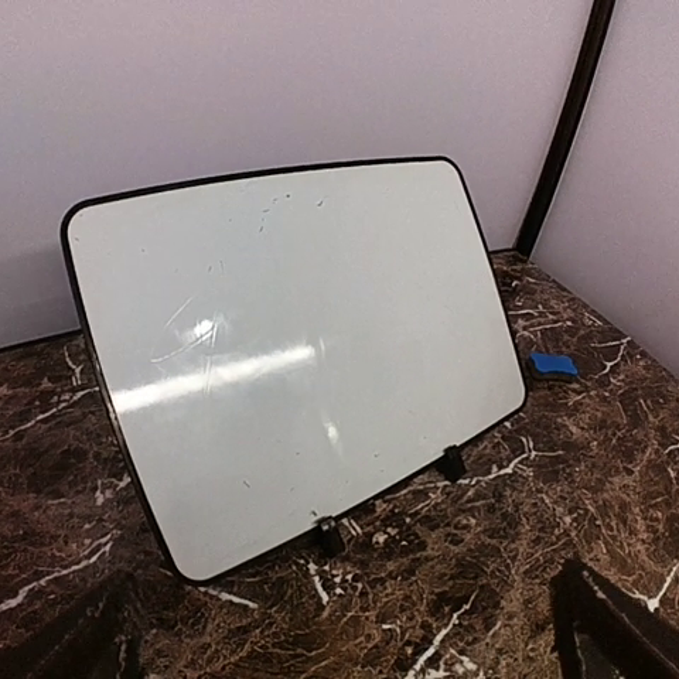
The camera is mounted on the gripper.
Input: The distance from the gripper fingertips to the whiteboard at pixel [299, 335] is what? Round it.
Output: That's about 31 centimetres.
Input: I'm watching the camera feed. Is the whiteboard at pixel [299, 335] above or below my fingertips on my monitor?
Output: In the picture, the whiteboard at pixel [299, 335] is above the fingertips.
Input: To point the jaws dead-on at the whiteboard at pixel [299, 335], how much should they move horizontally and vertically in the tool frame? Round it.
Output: It's 4 centimetres to the left and 7 centimetres down.
